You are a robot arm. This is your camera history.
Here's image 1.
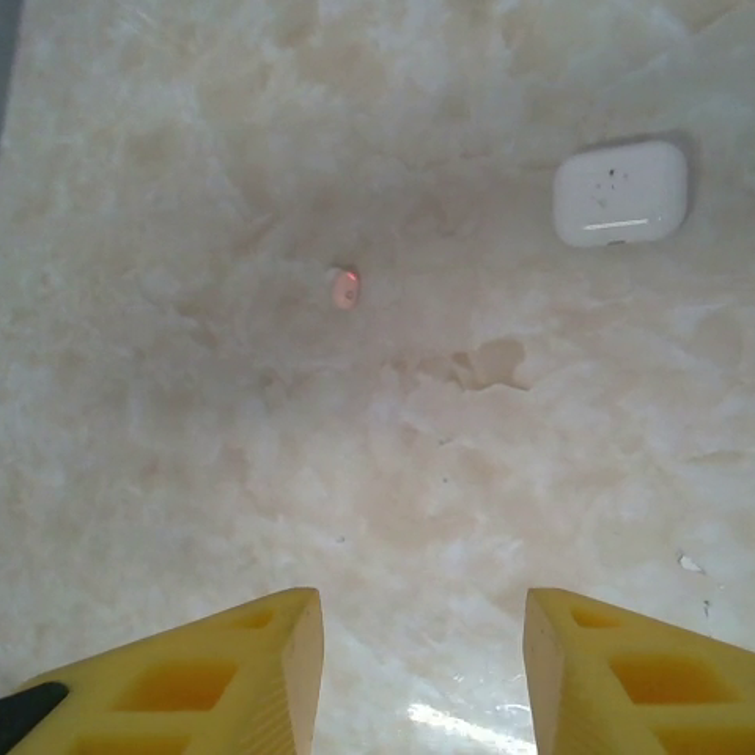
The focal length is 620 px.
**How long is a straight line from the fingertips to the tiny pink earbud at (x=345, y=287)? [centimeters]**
28.8

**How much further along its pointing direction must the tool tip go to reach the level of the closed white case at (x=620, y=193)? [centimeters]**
21.6

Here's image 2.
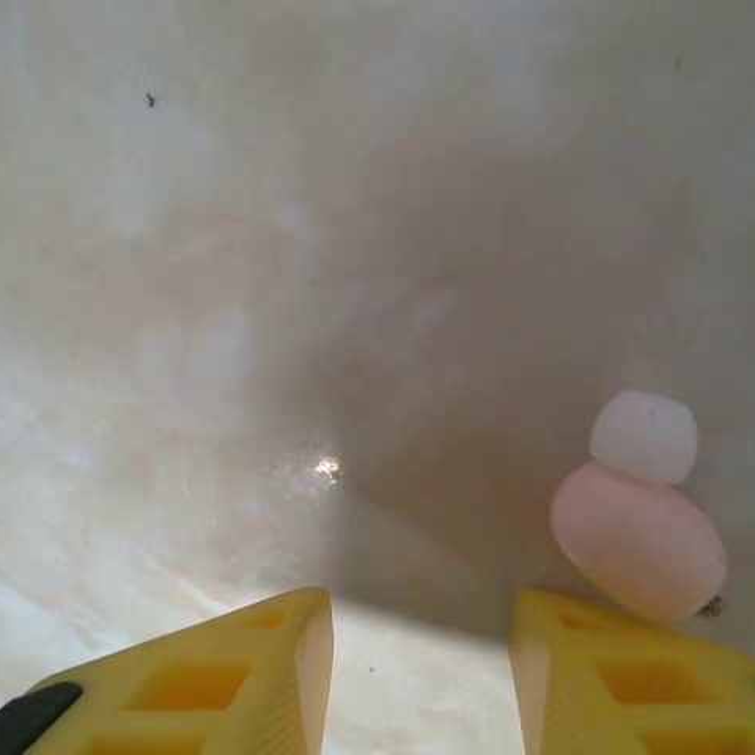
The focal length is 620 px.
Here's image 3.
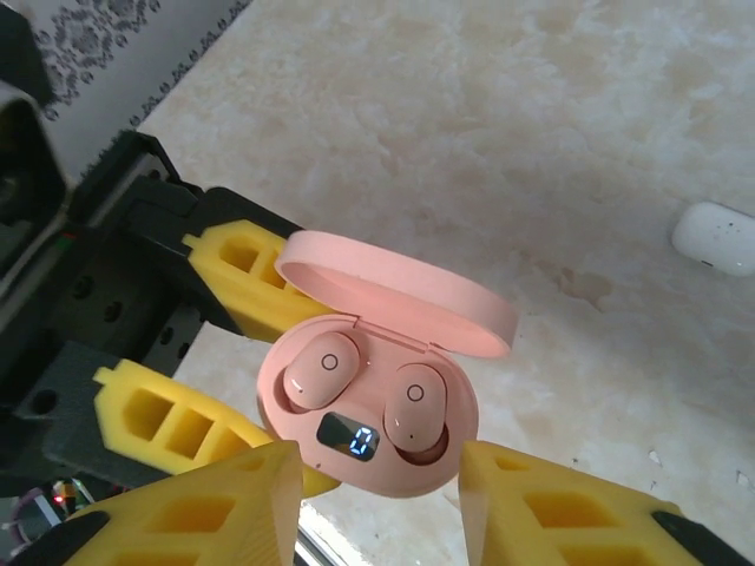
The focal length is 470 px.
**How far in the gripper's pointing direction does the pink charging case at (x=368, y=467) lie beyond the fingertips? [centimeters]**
1.4

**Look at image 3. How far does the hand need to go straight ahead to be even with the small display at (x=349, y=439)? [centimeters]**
1.8

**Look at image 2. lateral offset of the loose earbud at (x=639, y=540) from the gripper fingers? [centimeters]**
right by 2.9

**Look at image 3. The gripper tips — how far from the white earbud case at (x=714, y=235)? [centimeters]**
34.9

